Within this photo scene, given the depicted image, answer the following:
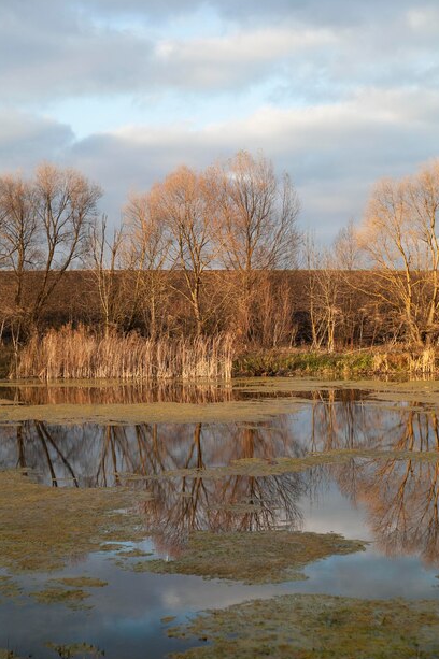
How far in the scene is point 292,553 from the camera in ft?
18.9

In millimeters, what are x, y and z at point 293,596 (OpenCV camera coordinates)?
(495, 1791, 4776)

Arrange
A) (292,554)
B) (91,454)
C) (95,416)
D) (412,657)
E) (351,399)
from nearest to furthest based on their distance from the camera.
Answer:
(412,657) → (292,554) → (91,454) → (95,416) → (351,399)

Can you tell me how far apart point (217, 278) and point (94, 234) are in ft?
21.0

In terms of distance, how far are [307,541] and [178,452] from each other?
15.1ft

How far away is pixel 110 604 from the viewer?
15.3 ft

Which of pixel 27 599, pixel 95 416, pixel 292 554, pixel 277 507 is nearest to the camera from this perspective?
pixel 27 599

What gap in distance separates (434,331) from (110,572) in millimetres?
22391

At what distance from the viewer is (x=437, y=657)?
387cm

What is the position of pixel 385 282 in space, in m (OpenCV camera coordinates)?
(6.81, -1.94, 29.15)

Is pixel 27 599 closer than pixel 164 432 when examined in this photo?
Yes

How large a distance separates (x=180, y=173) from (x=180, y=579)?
84.7 ft

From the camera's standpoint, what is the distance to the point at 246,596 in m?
4.81

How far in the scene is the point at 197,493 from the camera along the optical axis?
783cm

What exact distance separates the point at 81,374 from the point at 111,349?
48.5 inches

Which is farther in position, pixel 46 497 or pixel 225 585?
pixel 46 497

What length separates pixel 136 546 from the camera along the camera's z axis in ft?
19.3

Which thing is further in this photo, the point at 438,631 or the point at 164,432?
the point at 164,432

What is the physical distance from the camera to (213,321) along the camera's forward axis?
101 feet

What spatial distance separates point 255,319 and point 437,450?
19.1 meters

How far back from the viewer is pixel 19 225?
32.9 metres

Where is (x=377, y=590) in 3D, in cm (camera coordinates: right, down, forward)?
(109, 182, 494)

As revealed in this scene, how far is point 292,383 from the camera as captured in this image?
21060 mm
